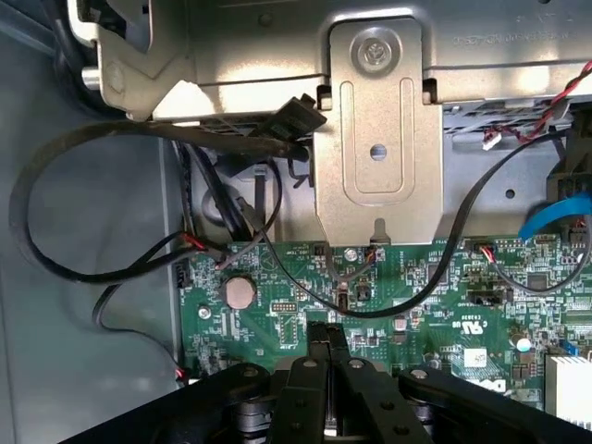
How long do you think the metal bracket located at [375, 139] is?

My estimate is 7.2 centimetres.

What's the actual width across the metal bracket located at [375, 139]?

Probably around 4.7 centimetres.

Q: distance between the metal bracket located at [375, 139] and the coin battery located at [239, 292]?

Somewhere around 13.3 centimetres.

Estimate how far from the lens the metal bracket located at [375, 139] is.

The metal bracket located at [375, 139] sits about 13.6 centimetres away.

